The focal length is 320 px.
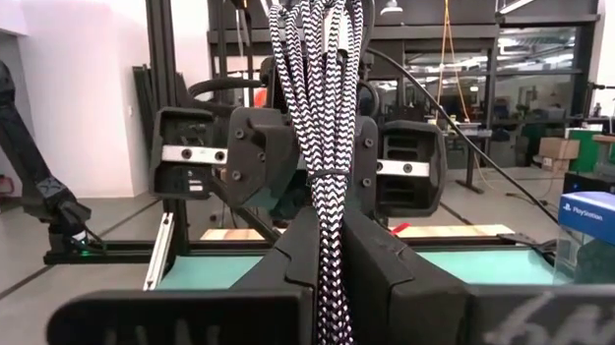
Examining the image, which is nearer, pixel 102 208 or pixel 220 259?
pixel 220 259

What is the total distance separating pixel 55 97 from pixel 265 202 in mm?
4691

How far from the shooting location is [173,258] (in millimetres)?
652

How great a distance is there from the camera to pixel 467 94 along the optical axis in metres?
4.59

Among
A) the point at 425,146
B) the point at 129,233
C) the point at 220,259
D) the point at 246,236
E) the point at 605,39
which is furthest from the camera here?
the point at 605,39

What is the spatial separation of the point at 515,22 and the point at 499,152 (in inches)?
71.50

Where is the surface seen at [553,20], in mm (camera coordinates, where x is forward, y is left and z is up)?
(4387, -3380, 2095)

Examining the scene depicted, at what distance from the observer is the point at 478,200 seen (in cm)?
360.0

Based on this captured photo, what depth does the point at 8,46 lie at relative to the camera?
3.50 meters

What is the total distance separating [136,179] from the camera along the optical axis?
4.06 m

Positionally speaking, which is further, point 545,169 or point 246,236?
point 545,169

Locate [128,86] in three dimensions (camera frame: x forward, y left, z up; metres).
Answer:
(3.899, 2.207, 1.055)

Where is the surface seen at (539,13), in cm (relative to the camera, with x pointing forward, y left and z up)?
(437.7, -318.6, 218.7)

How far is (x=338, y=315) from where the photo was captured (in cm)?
8.6

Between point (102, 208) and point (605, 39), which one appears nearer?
point (102, 208)

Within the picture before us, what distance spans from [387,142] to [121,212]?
4.08m

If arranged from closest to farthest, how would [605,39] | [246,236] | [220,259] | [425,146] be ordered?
[425,146]
[220,259]
[246,236]
[605,39]

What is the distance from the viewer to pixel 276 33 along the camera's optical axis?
13.1cm

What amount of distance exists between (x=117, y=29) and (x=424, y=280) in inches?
179.64

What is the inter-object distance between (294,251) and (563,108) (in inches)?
231.45

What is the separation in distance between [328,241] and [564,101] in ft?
19.23

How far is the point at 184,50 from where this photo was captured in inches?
146.40

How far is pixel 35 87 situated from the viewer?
144.49 inches
